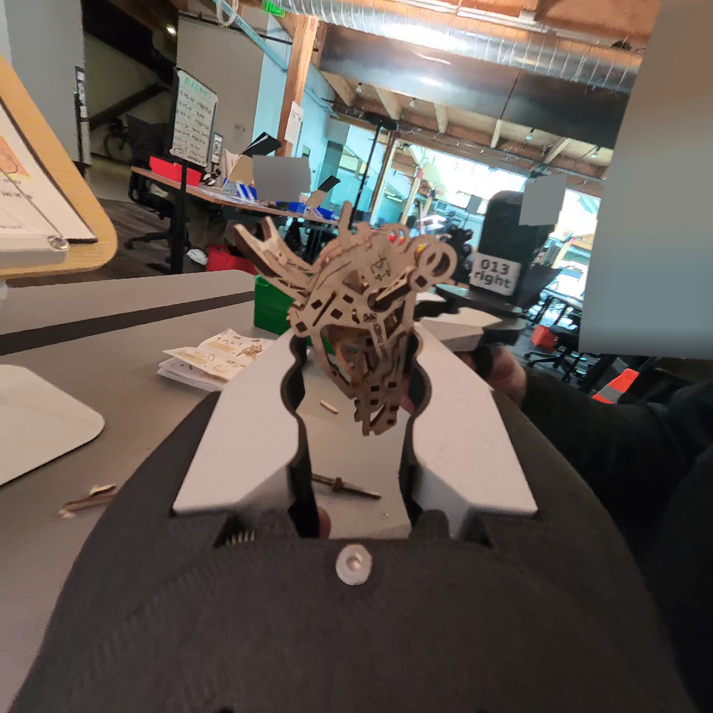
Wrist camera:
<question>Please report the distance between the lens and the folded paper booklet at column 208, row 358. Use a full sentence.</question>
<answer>The camera sees the folded paper booklet at column 208, row 358 at a depth of 44.2 centimeters.</answer>
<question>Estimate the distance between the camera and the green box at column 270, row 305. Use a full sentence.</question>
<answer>In this image, the depth of the green box at column 270, row 305 is roughly 59.0 centimeters.</answer>
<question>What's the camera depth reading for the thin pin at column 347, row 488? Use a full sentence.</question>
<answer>The camera is separated from the thin pin at column 347, row 488 by 33.0 centimeters.</answer>
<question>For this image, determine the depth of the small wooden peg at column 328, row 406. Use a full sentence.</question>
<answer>The small wooden peg at column 328, row 406 lies at roughly 45.1 centimeters from the camera.</answer>
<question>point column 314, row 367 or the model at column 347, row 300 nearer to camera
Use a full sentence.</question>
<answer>For point column 314, row 367 versus the model at column 347, row 300, closer to the camera is the model at column 347, row 300.</answer>
